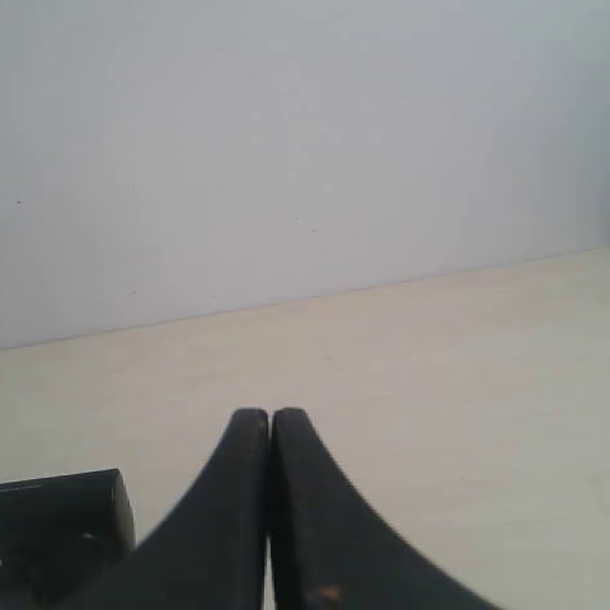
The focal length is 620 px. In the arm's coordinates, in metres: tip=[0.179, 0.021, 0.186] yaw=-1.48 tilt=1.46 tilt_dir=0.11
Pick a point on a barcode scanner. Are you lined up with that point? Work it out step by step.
Barcode scanner: at (40, 529)
Going straight down, the gripper lands: below the image
Error right in the image ≈ -0.161 m
Error up in the image ≈ 0.167 m
Image right, in the arm's axes = (cos(yaw), sin(yaw)) = (cos(-1.48), sin(-1.48)) = (0.091, -0.996)
Image up, in the arm's axes = (-sin(yaw), cos(yaw)) = (0.996, 0.091)
Move = error right * image right + error up * image up = -0.161 * (0.091, -0.996) + 0.167 * (0.996, 0.091) = (0.152, 0.176) m
Goal = tip + move = (0.179, 0.021) + (0.152, 0.176) = (0.331, 0.197) m
Distance to move = sqrt(0.152^2 + 0.176^2) = 0.233 m
Lined up (within 0.02 m)? 0.233 >= 0.02, so no
